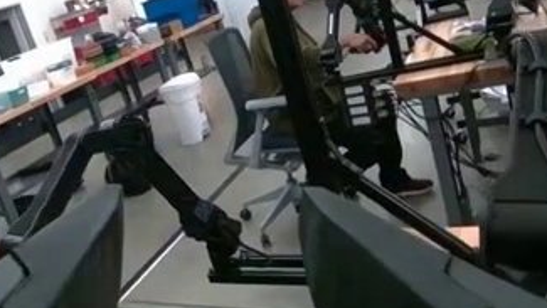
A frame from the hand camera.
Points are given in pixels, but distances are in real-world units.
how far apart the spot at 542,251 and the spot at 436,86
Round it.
167 centimeters.
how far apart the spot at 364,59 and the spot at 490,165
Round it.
102 centimeters.
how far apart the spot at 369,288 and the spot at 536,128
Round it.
47 centimeters.
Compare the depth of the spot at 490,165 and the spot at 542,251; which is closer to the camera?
The spot at 542,251.
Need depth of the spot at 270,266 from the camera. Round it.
106 centimeters.
